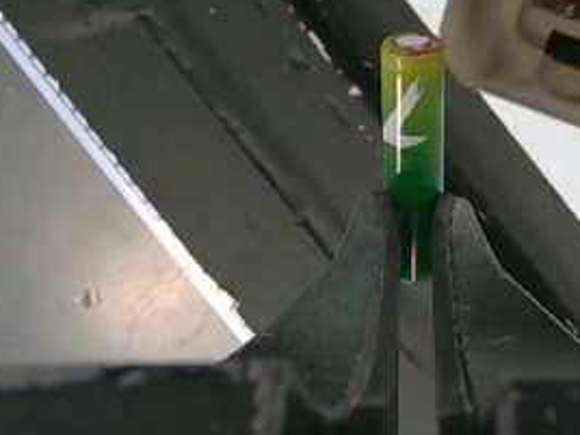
pixel (x=392, y=87) depth from viewpoint: 13.7 cm
nearest to cam (pixel (x=37, y=252)|pixel (x=488, y=146)): pixel (x=488, y=146)
pixel (x=156, y=191) → pixel (x=115, y=29) length: 7.9 cm
nearer item, pixel (x=156, y=191) vs pixel (x=542, y=228): pixel (x=542, y=228)
d(pixel (x=37, y=252), pixel (x=542, y=228)): 26.0 cm
pixel (x=115, y=29) depth (from camera): 40.0 cm
